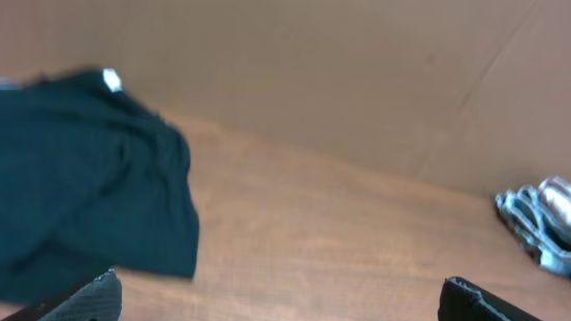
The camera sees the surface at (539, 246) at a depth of 22.2 inches.
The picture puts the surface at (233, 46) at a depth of 21.9 inches.
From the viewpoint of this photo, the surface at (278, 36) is 21.4 inches away.
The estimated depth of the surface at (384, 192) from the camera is 24.1 inches.
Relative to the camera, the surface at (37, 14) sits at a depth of 20.9 inches.
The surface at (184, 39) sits 21.6 inches from the camera.
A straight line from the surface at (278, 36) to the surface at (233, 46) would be 3.0 inches long.
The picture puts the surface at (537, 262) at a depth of 21.9 inches.
